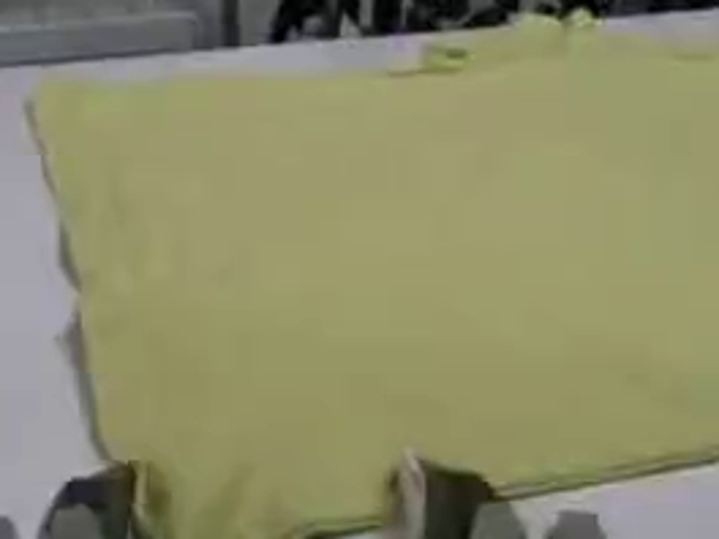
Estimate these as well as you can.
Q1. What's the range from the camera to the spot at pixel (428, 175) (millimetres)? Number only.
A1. 430

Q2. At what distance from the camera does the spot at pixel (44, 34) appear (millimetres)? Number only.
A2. 990

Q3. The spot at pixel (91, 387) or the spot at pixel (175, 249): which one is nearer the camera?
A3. spot at pixel (91, 387)

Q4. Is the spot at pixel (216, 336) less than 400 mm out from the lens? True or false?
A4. True.

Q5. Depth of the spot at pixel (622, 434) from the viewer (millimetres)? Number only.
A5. 263

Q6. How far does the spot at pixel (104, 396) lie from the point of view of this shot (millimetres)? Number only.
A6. 261

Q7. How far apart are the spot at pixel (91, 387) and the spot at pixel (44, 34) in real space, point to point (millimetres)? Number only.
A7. 830

